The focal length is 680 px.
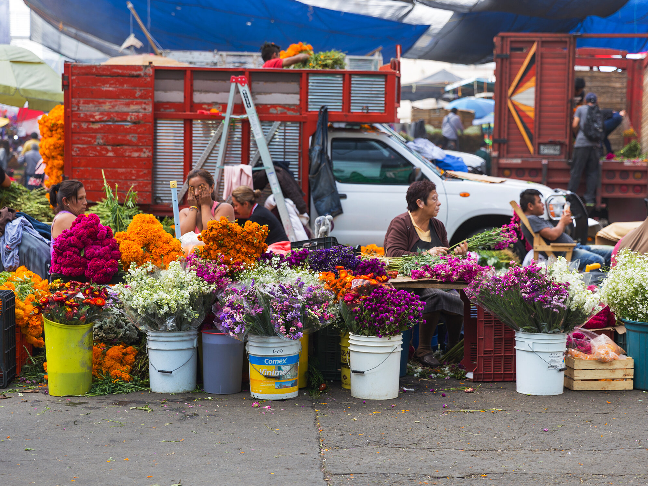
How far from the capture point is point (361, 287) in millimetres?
4930

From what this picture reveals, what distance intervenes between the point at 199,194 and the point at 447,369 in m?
2.99

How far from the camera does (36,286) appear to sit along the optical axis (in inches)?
224

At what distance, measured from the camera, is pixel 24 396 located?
4.98 meters

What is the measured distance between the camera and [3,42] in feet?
66.9

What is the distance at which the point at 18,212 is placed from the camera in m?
7.23

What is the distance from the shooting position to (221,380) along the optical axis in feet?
16.7

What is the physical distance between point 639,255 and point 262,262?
305 cm

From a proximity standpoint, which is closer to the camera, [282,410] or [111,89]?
[282,410]

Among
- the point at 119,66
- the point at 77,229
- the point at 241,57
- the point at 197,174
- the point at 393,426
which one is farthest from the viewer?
the point at 241,57

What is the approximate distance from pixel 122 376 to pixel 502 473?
9.96ft

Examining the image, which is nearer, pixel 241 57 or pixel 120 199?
pixel 120 199

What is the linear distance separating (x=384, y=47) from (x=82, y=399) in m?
14.2

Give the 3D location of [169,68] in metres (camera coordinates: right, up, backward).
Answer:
(-1.93, 2.18, -8.41)

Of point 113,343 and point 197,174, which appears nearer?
point 113,343

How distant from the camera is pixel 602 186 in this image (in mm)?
11758

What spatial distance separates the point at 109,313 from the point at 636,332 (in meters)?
4.13

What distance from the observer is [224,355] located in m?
5.07

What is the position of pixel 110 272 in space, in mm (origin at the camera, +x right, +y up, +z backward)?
(-1708, -240, -5414)

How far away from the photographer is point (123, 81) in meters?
8.34

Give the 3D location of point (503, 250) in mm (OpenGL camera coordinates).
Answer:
(2102, -89, -7898)

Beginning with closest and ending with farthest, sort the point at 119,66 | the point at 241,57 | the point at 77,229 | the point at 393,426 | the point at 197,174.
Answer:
1. the point at 393,426
2. the point at 77,229
3. the point at 197,174
4. the point at 119,66
5. the point at 241,57

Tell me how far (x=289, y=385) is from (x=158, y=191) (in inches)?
175
